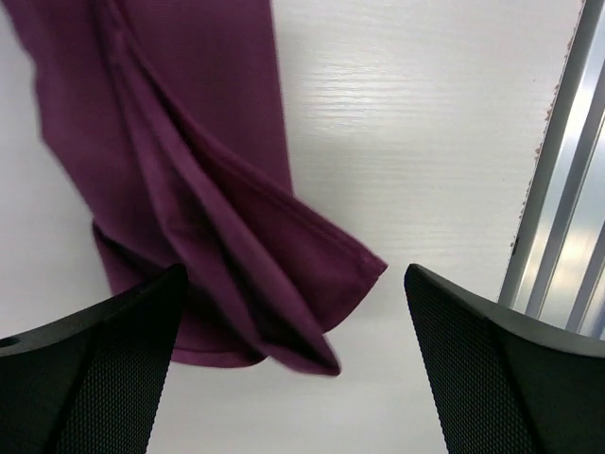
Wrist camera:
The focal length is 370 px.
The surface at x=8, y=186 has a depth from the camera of 17.1 centimetres.
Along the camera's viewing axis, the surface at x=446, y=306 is 11.3 centimetres out.
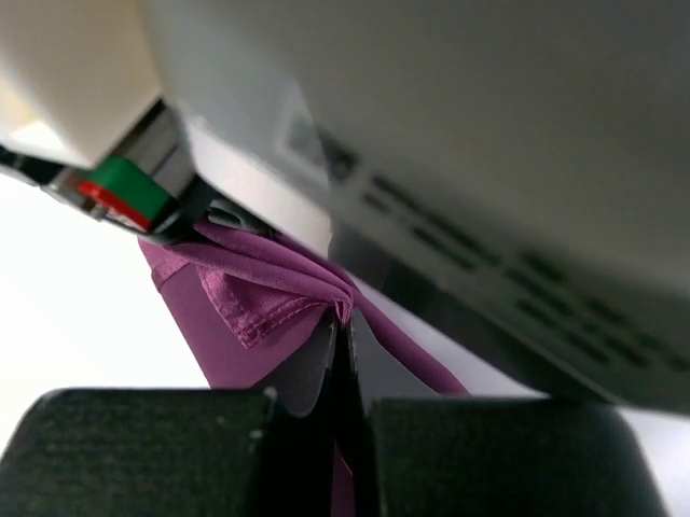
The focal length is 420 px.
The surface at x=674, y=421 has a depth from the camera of 13.9 centimetres.
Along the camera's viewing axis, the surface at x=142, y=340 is 18.9 centimetres out.
